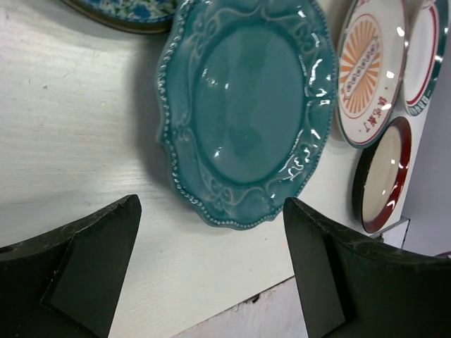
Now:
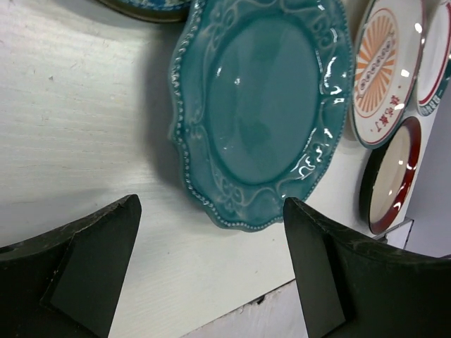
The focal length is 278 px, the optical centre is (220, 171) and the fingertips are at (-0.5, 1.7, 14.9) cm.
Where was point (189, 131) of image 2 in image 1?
[176, 133]
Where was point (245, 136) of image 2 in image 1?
[233, 138]
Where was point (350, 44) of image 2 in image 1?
[332, 48]
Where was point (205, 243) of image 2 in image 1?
[197, 242]
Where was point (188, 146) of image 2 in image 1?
[175, 147]
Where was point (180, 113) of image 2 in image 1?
[167, 116]
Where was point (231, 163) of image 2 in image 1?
[220, 163]
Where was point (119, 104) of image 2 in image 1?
[109, 110]
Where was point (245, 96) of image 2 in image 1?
[232, 100]
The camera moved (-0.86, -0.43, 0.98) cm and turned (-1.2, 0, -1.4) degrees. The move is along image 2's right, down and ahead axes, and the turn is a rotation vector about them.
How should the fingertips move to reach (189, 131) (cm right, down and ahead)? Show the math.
Match in image 1: (176, 133)
Lens distortion: small
Corrected for the turn = (176, 133) rotated by (1.2, 0, 1.4) degrees = (177, 126)
Parallax in x = 177 − 189 = -12 px
Pixels from centre = 177 − 220 = -43 px
Depth = (focal length × move right − pixels from centre × move ahead) ÷ parallax = (278 × (-0.86) − (-43) × 0.98) ÷ (-12) = (-239.08 − (-42.14)) ÷ (-12) = -196.94 ÷ (-12) = 16.4 cm
Right of the camera = (x − centre x) × depth ÷ focal length = (189 − 220) × 16.4 ÷ 278 = -1.8 cm
Down from the camera = (y − centre y) × depth ÷ focal length = (131 − 171) × 16.4 ÷ 278 = -2.4 cm
Offset = (right, down, depth) − fingertips = (-1.8, -2.4, 16.4) − (-0.5, 1.7, 14.9) = (-1.3, -4.1, 1.5) cm
Between the fingers? no
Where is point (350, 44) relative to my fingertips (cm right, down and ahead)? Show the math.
Match in image 1: (332, 48)
Lens distortion: small
Corrected for the turn = (332, 48) rotated by (1.2, 0, 1.4) degrees = (336, 44)
Parallax in x = 336 − 350 = -14 px
Pixels from centre = 336 − 220 = 116 px
Depth = (focal length × move right − pixels from centre × move ahead) ÷ parallax = (278 × (-0.86) − 116 × 0.98) ÷ (-14) = (-239.08 − 113.68) ÷ (-14) = -352.76 ÷ (-14) = 25.2 cm
Right of the camera ≈ 12.0 cm
Down from the camera ≈ -11.7 cm
Offset = (right, down, depth) − fingertips = (12.0, -11.7, 25.2) − (-0.5, 1.7, 14.9) = (12.5, -13.4, 10.3) cm
Between the fingers? no
